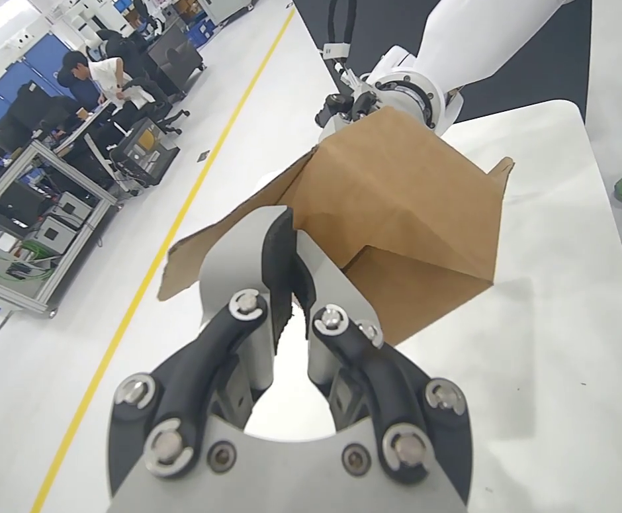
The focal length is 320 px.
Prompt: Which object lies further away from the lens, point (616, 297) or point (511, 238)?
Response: point (511, 238)

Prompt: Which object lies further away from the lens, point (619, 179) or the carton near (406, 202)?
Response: point (619, 179)

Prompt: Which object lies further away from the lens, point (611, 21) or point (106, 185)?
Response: point (106, 185)

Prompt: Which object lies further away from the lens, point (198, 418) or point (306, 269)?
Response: point (306, 269)

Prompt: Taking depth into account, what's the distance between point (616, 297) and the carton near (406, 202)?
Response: approx. 0.340 m

